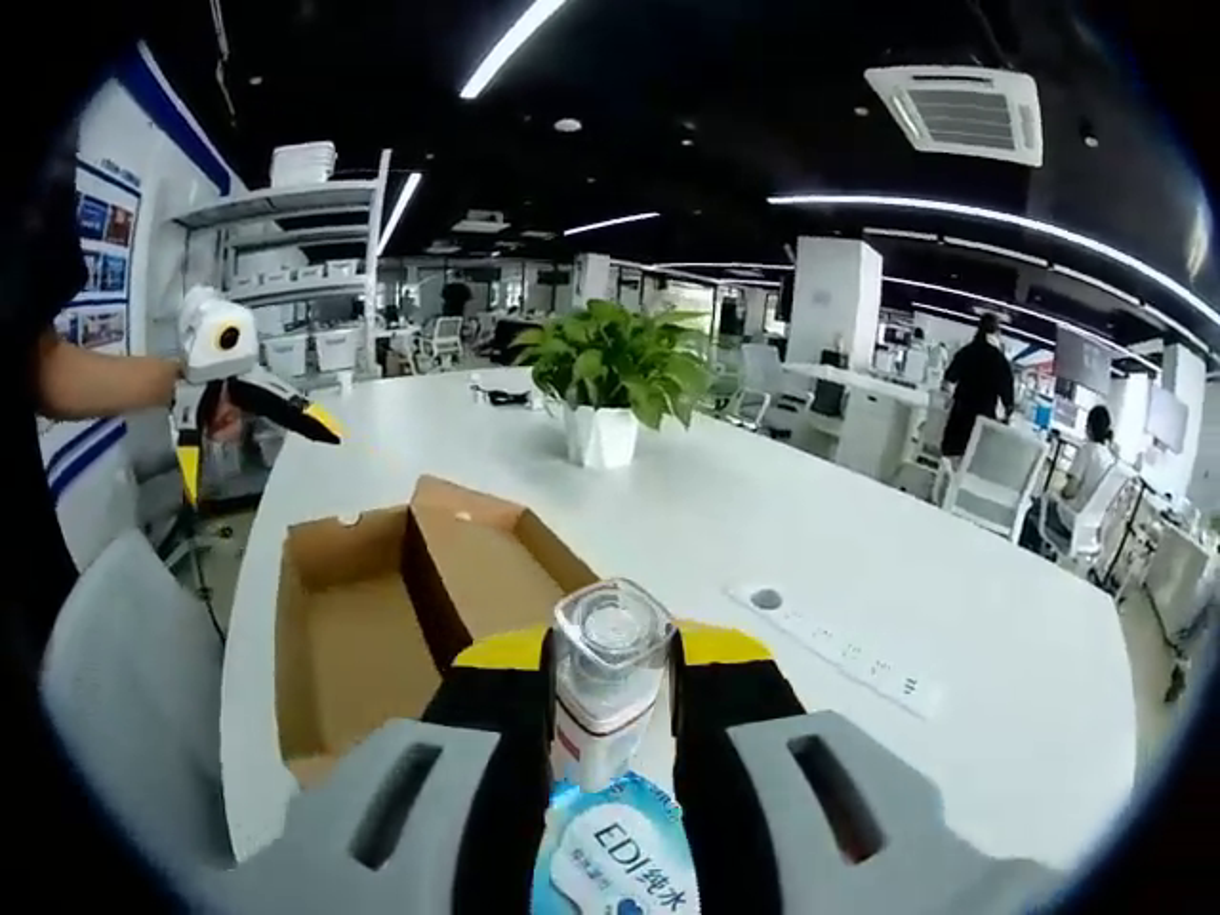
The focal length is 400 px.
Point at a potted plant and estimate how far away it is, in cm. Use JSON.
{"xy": [620, 366], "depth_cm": 69.5}
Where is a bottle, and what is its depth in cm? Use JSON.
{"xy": [612, 628], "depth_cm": 9.7}
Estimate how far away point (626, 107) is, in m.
2.268
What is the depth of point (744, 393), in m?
2.920
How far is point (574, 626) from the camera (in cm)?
9.8
